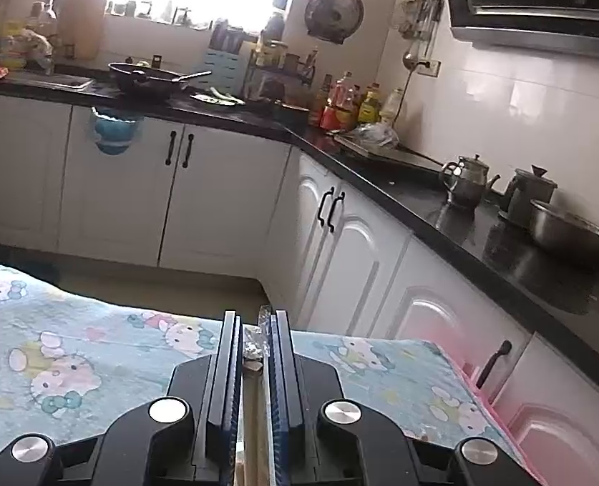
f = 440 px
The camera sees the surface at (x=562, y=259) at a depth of 913 mm.
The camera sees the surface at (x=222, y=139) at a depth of 1549 mm.
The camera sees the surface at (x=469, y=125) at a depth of 1545 mm.
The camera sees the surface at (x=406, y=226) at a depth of 974 mm.
